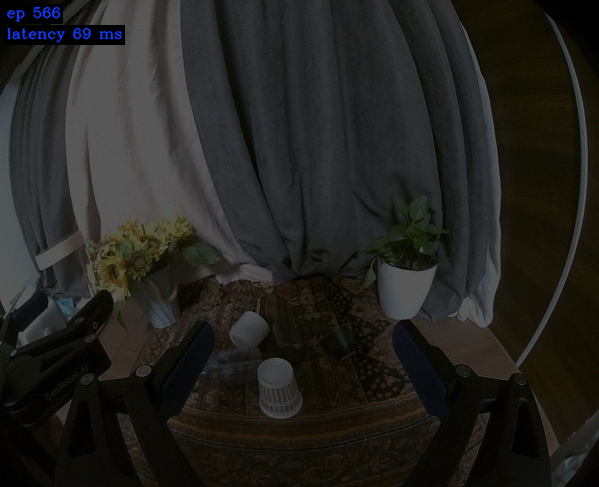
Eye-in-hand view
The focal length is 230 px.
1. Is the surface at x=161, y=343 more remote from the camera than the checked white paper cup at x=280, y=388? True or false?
true
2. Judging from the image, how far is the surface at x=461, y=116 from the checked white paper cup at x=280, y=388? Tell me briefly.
58.3 centimetres
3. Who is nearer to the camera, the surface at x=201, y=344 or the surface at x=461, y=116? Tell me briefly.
The surface at x=201, y=344 is closer.
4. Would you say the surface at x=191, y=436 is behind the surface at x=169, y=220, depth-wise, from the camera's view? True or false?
false
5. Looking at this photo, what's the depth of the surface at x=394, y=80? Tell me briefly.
The depth is 32.9 centimetres.
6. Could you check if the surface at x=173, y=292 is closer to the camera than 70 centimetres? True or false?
true
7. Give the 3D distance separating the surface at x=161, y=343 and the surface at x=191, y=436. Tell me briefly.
Somewhere around 26.7 centimetres.
